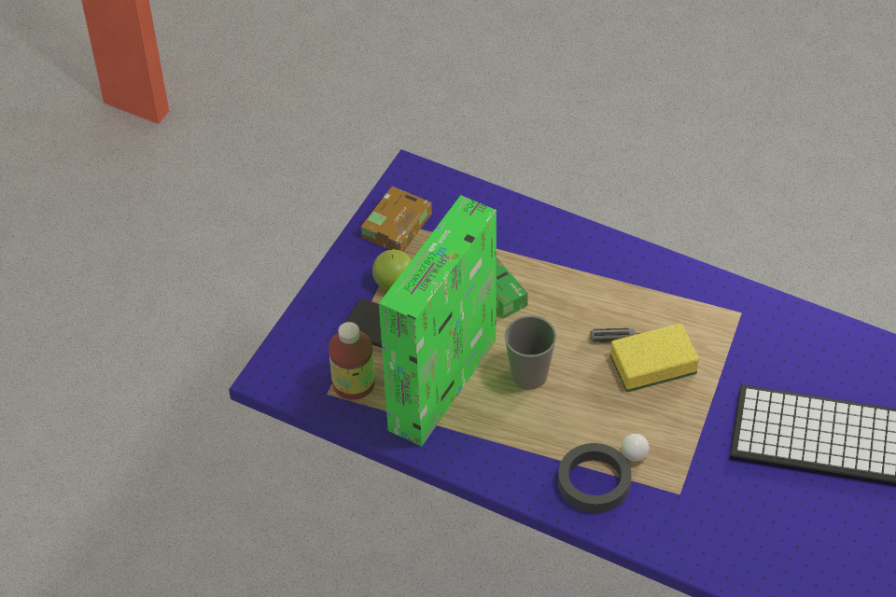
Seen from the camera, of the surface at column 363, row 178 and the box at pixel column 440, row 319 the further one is the surface at column 363, row 178.
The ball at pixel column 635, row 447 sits 2.9 m from the camera.
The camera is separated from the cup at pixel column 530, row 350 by 3.0 m.
